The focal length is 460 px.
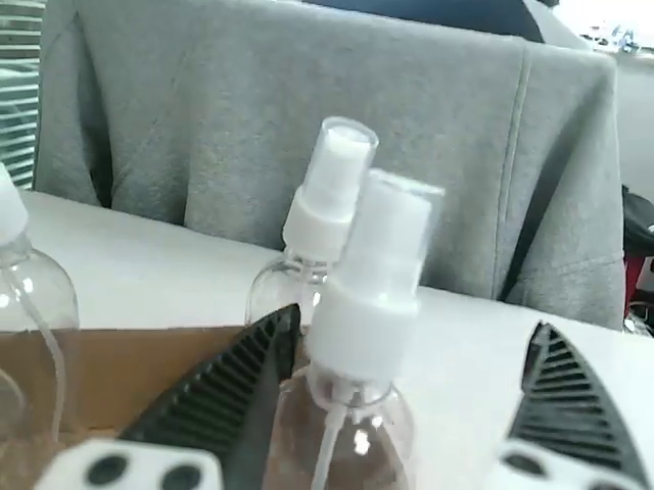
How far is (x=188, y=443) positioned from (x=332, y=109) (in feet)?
0.924

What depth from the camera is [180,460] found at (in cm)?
7.3

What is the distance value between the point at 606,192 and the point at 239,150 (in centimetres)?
26.9

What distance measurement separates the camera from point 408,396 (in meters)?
0.251

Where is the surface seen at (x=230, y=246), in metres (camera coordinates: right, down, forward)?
(-0.083, 0.001, 0.363)

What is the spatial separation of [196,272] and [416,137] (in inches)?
7.09

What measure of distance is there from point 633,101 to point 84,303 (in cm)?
186.7

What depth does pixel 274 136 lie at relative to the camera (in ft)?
1.160

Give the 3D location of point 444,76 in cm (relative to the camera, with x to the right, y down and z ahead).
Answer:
(7.1, -11.0, 30.0)

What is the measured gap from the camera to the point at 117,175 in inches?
16.78

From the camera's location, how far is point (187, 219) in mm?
394

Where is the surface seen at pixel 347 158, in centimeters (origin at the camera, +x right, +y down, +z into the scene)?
(0.4, -2.4, 12.9)

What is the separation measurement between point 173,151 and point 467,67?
0.798 feet

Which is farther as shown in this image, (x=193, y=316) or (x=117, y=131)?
(x=117, y=131)

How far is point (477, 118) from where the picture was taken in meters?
0.307

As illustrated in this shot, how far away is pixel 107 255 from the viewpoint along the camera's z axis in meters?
0.322

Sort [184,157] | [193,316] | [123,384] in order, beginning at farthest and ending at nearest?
[184,157] > [193,316] > [123,384]

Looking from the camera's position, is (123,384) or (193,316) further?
(193,316)

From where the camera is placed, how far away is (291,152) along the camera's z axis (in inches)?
14.02

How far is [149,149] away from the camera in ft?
1.312

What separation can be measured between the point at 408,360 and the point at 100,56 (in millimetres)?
339

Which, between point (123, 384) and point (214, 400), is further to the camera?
point (123, 384)

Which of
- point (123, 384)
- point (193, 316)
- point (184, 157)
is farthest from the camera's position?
point (184, 157)
